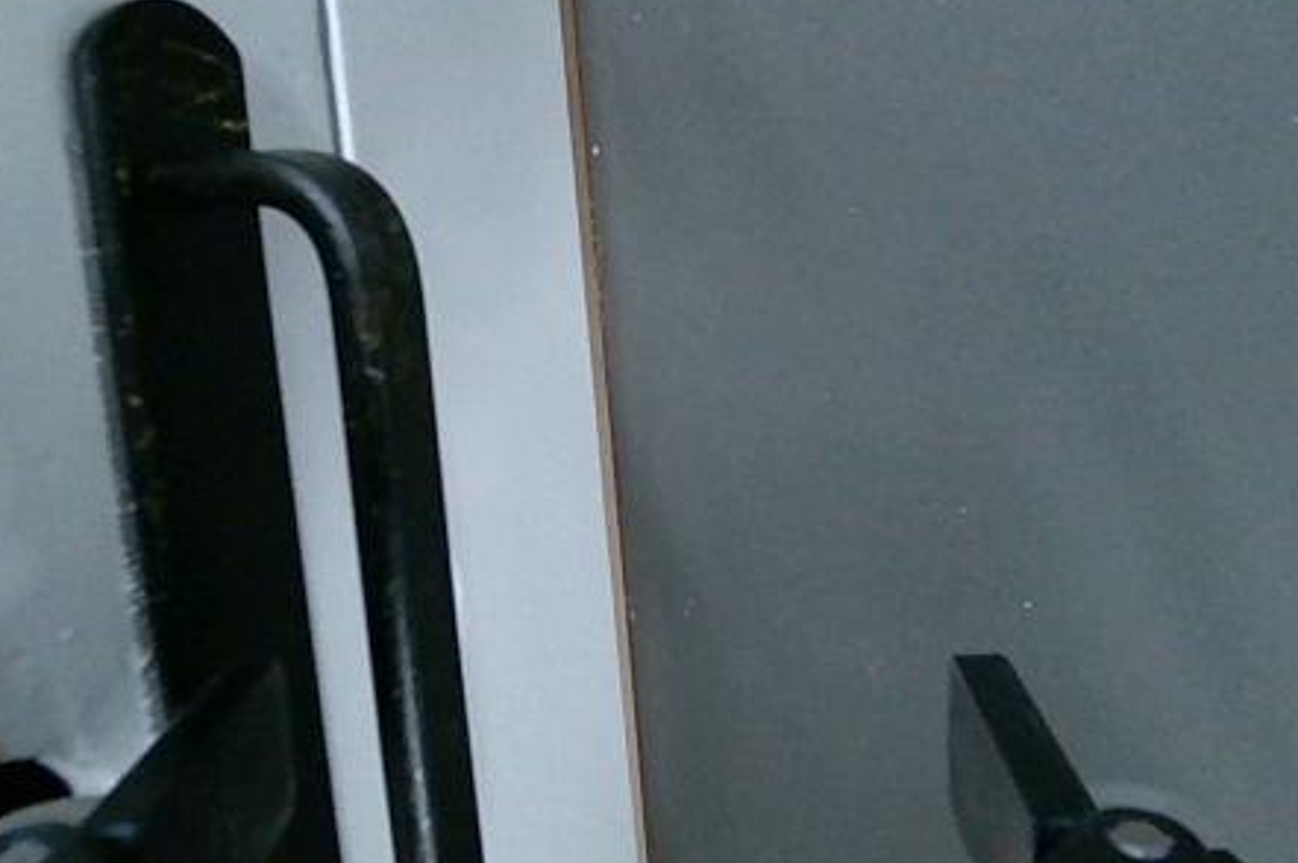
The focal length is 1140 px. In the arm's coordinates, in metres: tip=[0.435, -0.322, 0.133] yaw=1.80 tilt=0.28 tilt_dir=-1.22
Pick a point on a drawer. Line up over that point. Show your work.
Drawer: at (10, 230)
Going straight down, the gripper lands at: (807, 468)
Gap right in the image ≈ -0.058 m
Gap up in the image ≈ 0.075 m
Image right, in the arm's axes = (cos(yaw), sin(yaw)) = (cos(1.80), sin(1.80)) = (-0.227, 0.974)
Image up, in the arm's axes = (-sin(yaw), cos(yaw)) = (-0.974, -0.227)
Move = gap right * image right + gap up * image up = -0.058 * (-0.227, 0.974) + 0.075 * (-0.974, -0.227) = (-0.060, -0.074) m
New position = tip + move = (0.435, -0.322) + (-0.060, -0.074) = (0.375, -0.396) m
Distance to move = sqrt((-0.060)^2 + (-0.074)^2) = 0.095 m
Lined up before the move (within 0.02 m)? 0.095 >= 0.02, so no
